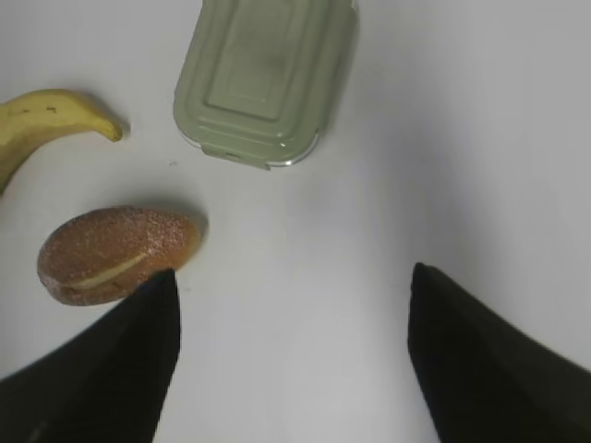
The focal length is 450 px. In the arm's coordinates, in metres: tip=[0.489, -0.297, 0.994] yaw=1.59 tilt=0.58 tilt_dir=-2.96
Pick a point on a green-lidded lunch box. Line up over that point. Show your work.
Green-lidded lunch box: at (265, 64)
Where the gripper would land: (318, 280)
Offset right in the image ~ -0.030 m
Offset up in the image ~ 0.142 m
Image right, in the arm's axes = (cos(yaw), sin(yaw)) = (cos(1.59), sin(1.59)) = (-0.019, 1.000)
Image up, in the arm's axes = (-sin(yaw), cos(yaw)) = (-1.000, -0.019)
Move = offset right * image right + offset up * image up = -0.030 * (-0.019, 1.000) + 0.142 * (-1.000, -0.019) = (-0.141, -0.033) m
Goal = tip + move = (0.489, -0.297) + (-0.141, -0.033) = (0.348, -0.330) m
Distance to move = sqrt((-0.141)**2 + (-0.033)**2) = 0.145 m
Lined up before moving (within 0.02 m)? 0.145 >= 0.02, so no
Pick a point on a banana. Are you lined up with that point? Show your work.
Banana: at (38, 117)
Where the gripper would land: (318, 280)
Offset right in the image ~ -0.209 m
Offset up in the image ~ 0.125 m
Image right, in the arm's axes = (cos(yaw), sin(yaw)) = (cos(1.59), sin(1.59)) = (-0.019, 1.000)
Image up, in the arm's axes = (-sin(yaw), cos(yaw)) = (-1.000, -0.019)
Move = offset right * image right + offset up * image up = -0.209 * (-0.019, 1.000) + 0.125 * (-1.000, -0.019) = (-0.121, -0.211) m
Goal = tip + move = (0.489, -0.297) + (-0.121, -0.211) = (0.368, -0.508) m
Distance to move = sqrt((-0.121)**2 + (-0.211)**2) = 0.243 m
Lined up (within 0.02 m)? 0.243 >= 0.02, so no
